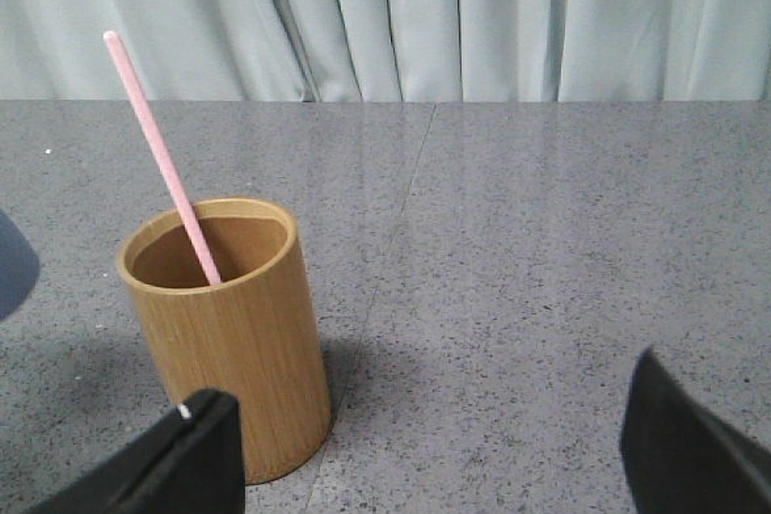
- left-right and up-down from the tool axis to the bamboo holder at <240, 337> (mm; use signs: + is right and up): (-82, -66)
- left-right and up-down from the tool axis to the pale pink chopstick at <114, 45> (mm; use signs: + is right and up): (-146, 55)
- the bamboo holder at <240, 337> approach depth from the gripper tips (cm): 15.9
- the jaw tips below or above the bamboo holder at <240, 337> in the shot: below
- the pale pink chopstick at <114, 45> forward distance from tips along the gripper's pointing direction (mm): 221
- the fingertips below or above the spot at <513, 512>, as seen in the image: above
